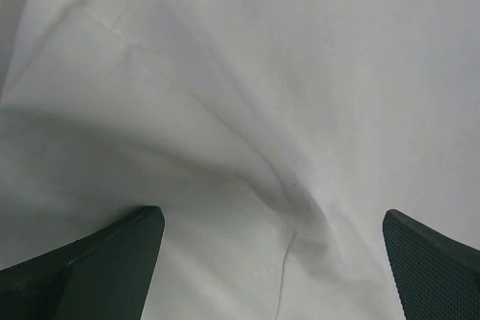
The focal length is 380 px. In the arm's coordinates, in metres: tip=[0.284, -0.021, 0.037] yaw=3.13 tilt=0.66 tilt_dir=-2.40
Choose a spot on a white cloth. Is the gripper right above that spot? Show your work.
White cloth: pixel (275, 91)
Where the gripper would land: (242, 192)
Gap right in the image ≈ 0.015 m
Gap up in the image ≈ 0.044 m
Image right, in the arm's axes = (cos(yaw), sin(yaw)) = (cos(3.13), sin(3.13)) = (-1.000, 0.012)
Image up, in the arm's axes = (-sin(yaw), cos(yaw)) = (-0.012, -1.000)
Move = gap right × image right + gap up × image up = 0.015 × (-1.000, 0.012) + 0.044 × (-0.012, -1.000) = (-0.016, -0.044) m
New position = tip + move = (0.284, -0.021) + (-0.016, -0.044) = (0.268, -0.065) m
Length of the move = √((-0.016)² + (-0.044)²) = 0.047 m
Lined up (within 0.02 m)? 0.047 ≥ 0.02, so no
